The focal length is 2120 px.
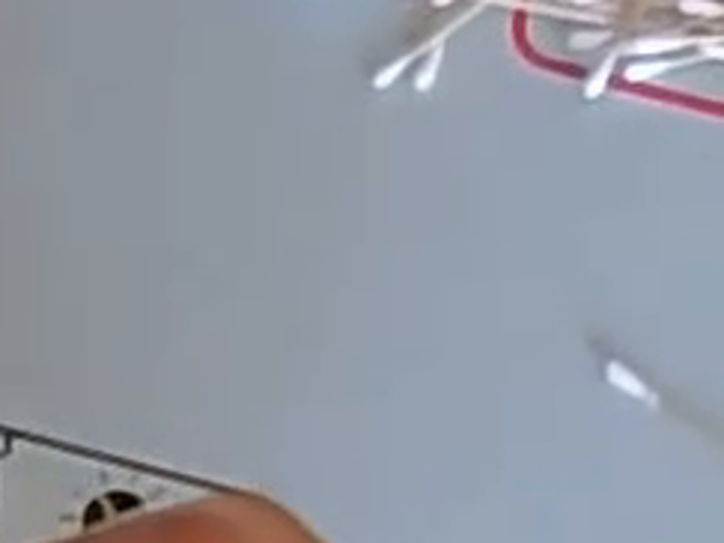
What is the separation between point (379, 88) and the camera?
532 mm

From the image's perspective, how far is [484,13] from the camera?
0.54 m

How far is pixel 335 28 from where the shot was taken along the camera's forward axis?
540 millimetres

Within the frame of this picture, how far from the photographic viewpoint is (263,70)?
21.26 inches

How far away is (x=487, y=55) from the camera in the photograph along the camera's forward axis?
1.753 ft

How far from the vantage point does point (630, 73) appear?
0.53 metres
